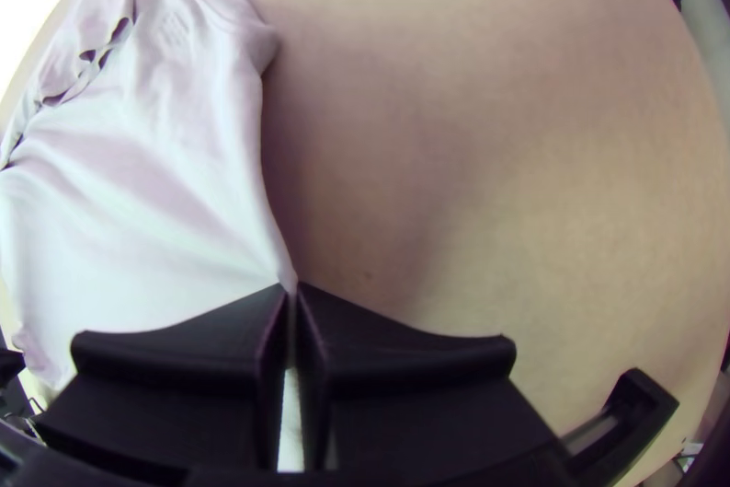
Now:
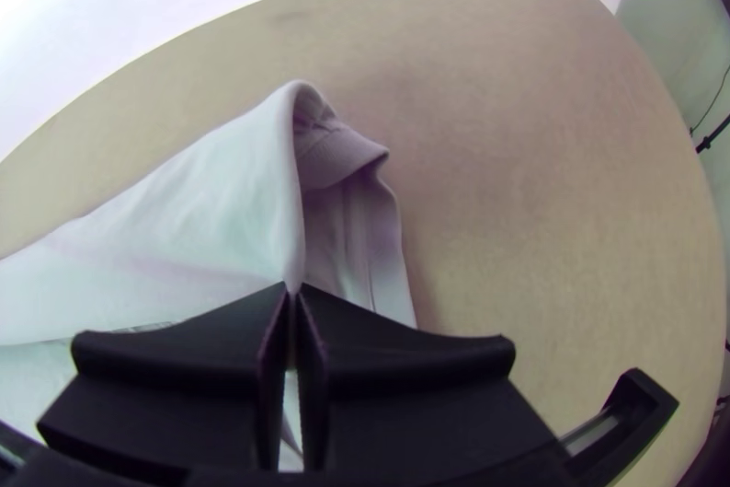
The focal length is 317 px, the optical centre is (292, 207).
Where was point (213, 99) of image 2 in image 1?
out of view
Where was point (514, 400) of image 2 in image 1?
on the gripper
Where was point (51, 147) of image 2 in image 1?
[53, 24]
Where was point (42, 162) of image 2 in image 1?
[48, 36]
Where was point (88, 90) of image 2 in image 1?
out of view
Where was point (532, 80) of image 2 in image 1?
out of view
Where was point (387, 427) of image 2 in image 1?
on the gripper
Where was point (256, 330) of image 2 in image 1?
on the gripper
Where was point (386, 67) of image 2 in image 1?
out of view
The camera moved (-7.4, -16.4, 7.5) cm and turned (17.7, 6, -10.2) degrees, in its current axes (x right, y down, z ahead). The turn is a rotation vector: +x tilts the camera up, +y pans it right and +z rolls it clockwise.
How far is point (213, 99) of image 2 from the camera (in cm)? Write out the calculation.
In image 1: out of view, so can't triangulate
Depth by eye ≈ 20.7 cm
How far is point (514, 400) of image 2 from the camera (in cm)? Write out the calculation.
In image 1: it moves with the camera, so can't triangulate
Depth by eye ≈ 3.2 cm
